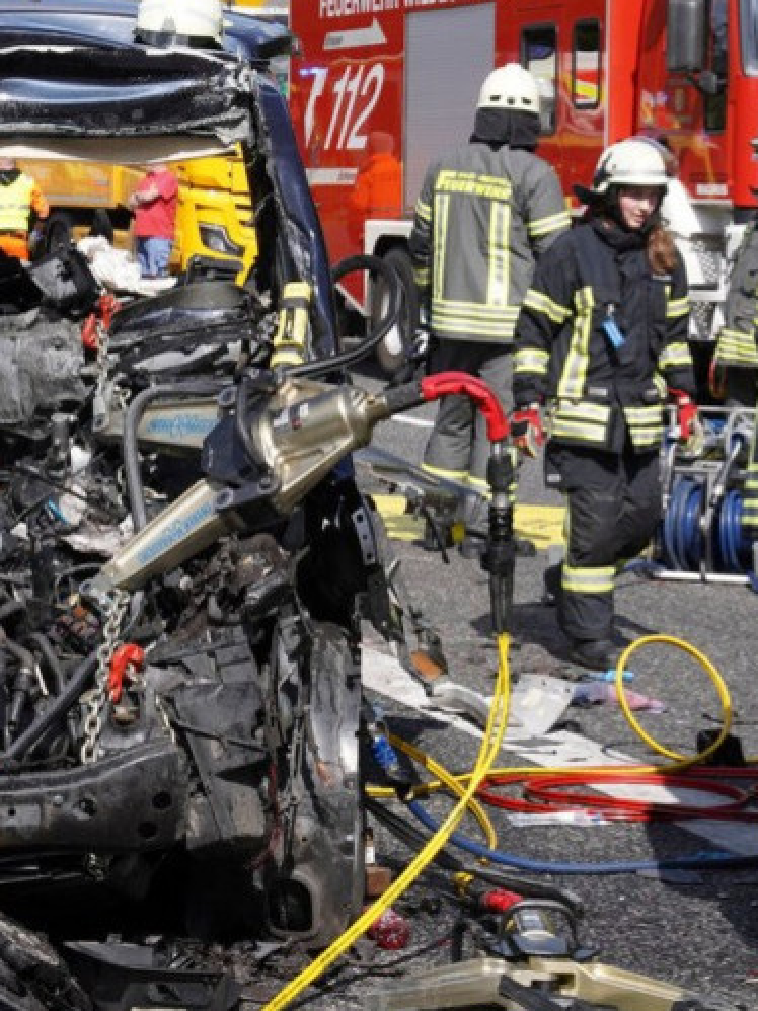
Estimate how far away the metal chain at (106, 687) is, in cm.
478.9
